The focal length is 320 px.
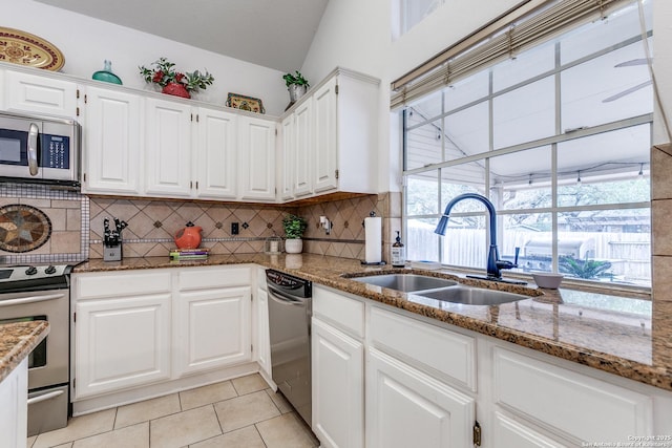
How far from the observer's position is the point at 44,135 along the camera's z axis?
2.03 metres

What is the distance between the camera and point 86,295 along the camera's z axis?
198cm

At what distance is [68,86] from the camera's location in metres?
2.19

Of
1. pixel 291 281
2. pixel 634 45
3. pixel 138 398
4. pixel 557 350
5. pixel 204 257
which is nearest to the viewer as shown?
pixel 557 350

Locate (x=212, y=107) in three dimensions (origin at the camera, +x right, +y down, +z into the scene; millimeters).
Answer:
(-1040, -982, 2670)

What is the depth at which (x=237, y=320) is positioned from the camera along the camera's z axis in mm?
2445

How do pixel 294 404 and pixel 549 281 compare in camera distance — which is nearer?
pixel 549 281

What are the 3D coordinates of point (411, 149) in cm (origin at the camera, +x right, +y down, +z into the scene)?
(54, -53, 227)

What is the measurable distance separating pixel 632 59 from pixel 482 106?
657mm

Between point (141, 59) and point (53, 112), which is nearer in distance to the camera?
point (53, 112)

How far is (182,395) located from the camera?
7.32 ft

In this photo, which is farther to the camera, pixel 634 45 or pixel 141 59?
pixel 141 59

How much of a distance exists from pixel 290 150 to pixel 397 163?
3.31 ft

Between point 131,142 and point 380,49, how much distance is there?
1963 mm

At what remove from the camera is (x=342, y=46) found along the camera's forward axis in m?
2.66

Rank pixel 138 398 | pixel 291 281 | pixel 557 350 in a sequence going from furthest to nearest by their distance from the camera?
pixel 138 398, pixel 291 281, pixel 557 350

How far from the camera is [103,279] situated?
6.63ft

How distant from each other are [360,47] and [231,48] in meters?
1.32

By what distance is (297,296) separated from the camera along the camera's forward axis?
177cm

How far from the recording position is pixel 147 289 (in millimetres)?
2137

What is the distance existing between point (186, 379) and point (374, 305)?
1801mm

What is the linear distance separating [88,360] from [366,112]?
2.43m

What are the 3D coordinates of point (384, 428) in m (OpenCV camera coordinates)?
(0.18, 0.77, 1.20)
